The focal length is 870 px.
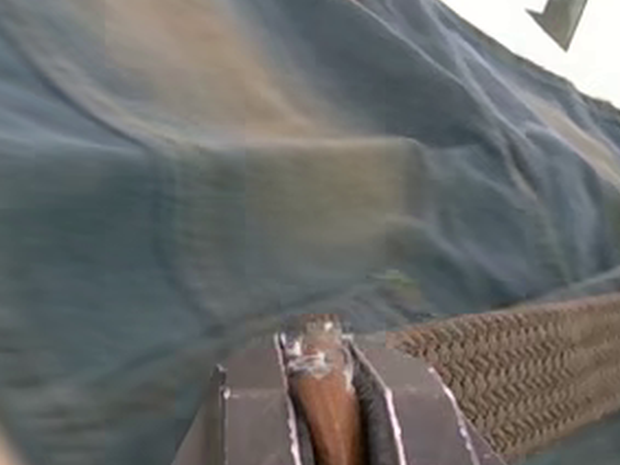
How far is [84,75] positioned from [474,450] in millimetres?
215

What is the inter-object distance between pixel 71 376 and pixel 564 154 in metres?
0.318

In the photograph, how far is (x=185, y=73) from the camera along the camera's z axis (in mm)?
299

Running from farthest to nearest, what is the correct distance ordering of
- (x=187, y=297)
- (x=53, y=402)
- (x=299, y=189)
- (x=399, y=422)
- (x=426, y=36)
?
(x=426, y=36) > (x=299, y=189) > (x=187, y=297) > (x=53, y=402) > (x=399, y=422)

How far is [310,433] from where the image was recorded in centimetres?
7.7

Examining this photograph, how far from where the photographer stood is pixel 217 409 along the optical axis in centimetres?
7.7

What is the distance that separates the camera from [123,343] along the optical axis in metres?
0.187

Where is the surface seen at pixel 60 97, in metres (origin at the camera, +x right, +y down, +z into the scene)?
(-0.070, -0.038, 0.244)

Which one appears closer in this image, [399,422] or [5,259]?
[399,422]

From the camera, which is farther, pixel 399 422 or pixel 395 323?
pixel 395 323

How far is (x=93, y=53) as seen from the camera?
273mm

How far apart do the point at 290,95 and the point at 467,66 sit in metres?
0.175

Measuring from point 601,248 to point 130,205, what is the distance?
9.35 inches

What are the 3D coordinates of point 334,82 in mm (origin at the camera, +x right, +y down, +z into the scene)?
(9, -60, 363)

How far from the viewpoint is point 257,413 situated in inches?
2.94

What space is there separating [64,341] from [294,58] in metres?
0.211

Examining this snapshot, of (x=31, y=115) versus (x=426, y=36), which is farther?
(x=426, y=36)

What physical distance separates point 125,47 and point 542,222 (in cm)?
18.5

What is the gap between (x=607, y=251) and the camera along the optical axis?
15.29 inches

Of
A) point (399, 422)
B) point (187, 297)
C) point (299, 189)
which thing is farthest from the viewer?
point (299, 189)

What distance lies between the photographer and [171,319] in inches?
7.93

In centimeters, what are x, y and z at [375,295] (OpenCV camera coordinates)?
(1.9, 1.9, 26.3)

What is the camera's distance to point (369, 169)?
0.316 metres
